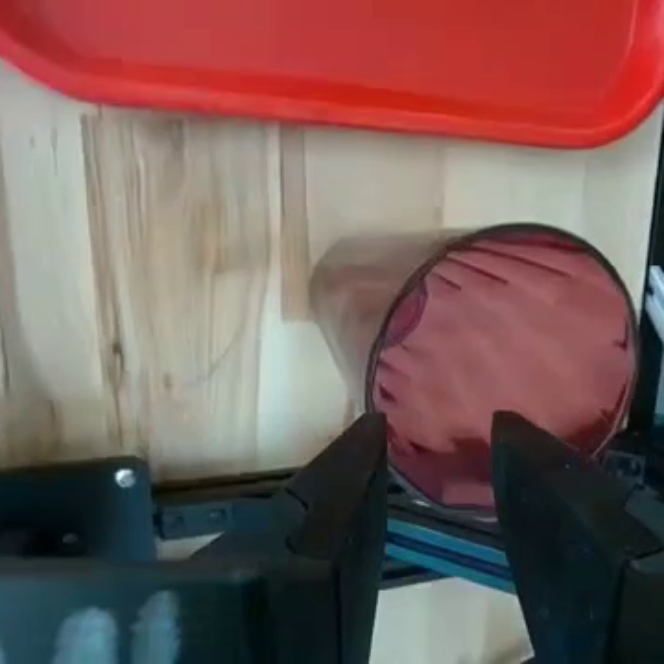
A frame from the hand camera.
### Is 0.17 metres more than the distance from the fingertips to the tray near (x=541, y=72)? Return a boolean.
false

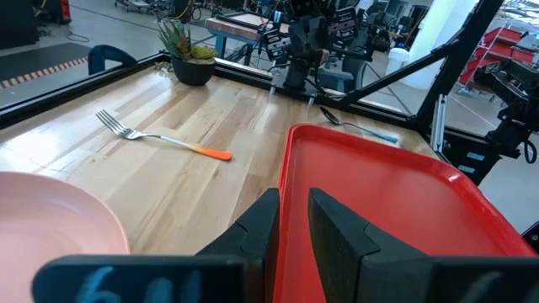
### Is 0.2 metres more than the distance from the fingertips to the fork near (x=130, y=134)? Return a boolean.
false

